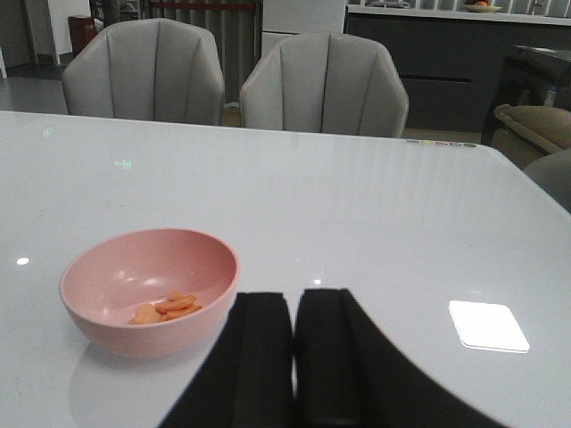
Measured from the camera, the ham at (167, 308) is 358 mm away.
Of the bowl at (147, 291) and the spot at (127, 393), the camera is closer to the spot at (127, 393).
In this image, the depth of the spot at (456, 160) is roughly 791 mm.
